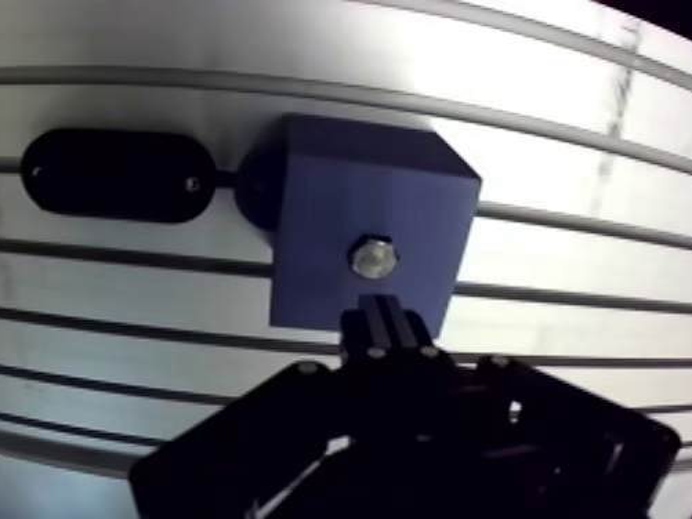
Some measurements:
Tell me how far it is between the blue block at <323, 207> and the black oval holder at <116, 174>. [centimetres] 11.1
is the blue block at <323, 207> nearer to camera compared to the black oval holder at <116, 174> Yes.
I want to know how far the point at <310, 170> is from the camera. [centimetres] 18.8
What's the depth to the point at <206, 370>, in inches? 12.4
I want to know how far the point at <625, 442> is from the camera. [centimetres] 10.4
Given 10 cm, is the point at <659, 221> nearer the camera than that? No.
